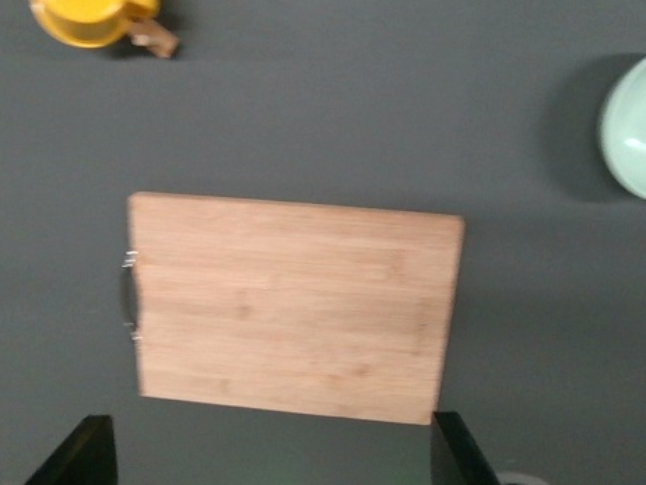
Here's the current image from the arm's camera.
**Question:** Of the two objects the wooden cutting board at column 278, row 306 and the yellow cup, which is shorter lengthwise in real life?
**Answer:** The yellow cup.

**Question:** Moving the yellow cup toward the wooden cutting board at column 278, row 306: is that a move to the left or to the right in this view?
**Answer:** Right.

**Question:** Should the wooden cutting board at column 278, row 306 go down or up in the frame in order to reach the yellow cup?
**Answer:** Up.

